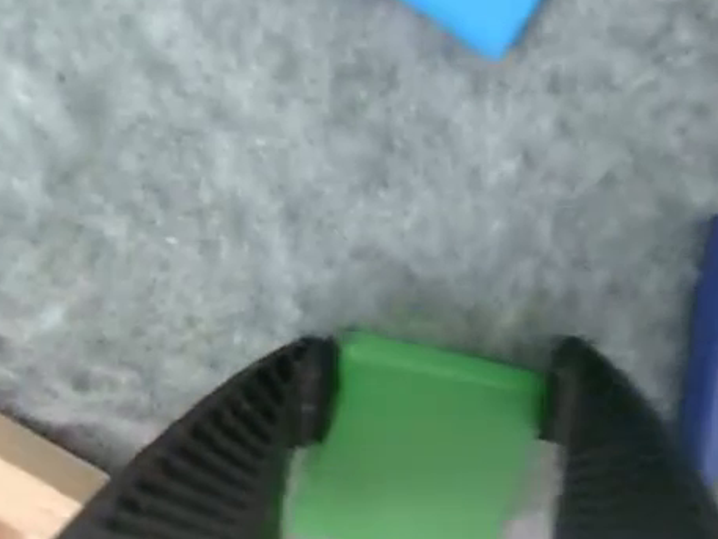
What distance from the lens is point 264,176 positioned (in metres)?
0.109

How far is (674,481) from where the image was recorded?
90mm

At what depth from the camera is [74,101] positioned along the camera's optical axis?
0.341 feet

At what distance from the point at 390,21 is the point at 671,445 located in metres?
0.071

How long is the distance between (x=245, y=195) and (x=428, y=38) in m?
0.036

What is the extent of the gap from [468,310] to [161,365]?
2.03 inches

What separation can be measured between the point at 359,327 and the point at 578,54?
0.056 m

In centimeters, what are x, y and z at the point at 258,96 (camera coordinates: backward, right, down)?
(-10.5, -1.5, -2.5)

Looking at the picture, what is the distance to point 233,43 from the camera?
102mm

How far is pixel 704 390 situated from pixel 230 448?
79 mm

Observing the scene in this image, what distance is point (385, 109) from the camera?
0.348ft

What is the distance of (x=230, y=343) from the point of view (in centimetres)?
11.9

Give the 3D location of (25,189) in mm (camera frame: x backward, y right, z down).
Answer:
(-108, -49, -12)

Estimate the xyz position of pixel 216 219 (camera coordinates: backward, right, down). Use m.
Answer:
(-0.111, -0.022, -0.008)

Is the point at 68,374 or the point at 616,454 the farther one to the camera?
the point at 68,374

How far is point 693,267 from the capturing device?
119 mm

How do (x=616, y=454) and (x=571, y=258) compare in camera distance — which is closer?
(x=616, y=454)

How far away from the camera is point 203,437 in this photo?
10.0cm

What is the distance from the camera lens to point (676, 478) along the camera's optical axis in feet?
0.297

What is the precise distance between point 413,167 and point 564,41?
2.9 cm
